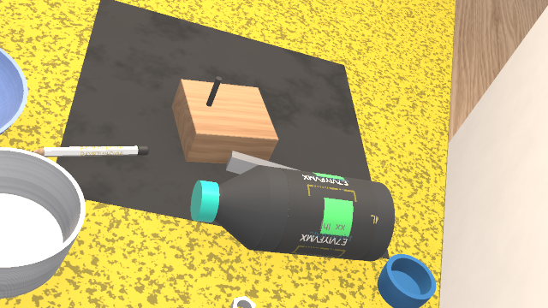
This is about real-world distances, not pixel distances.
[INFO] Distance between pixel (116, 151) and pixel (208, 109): 0.088m
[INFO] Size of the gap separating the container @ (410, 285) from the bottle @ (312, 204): 0.009m
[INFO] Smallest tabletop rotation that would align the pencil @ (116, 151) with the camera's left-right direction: 23 deg
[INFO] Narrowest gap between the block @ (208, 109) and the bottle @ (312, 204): 0.046m
